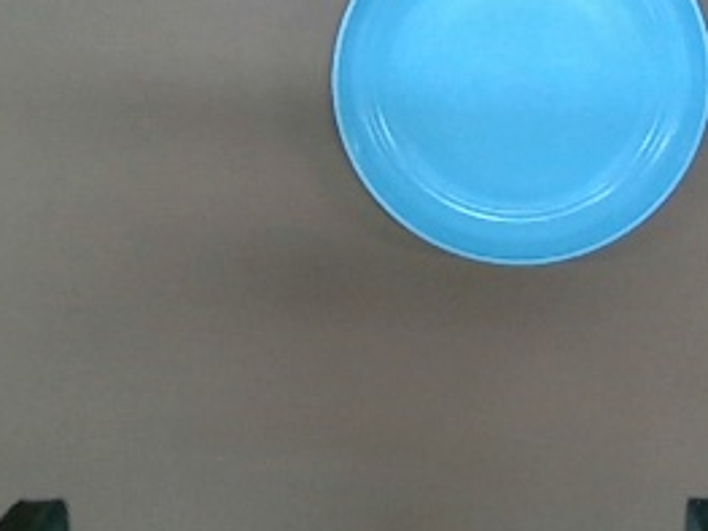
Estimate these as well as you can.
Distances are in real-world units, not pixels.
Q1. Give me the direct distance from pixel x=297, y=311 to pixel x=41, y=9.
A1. 21.7cm.

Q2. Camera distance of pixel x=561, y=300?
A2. 59.6cm.

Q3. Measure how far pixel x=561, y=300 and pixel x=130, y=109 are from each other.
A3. 26.3cm.

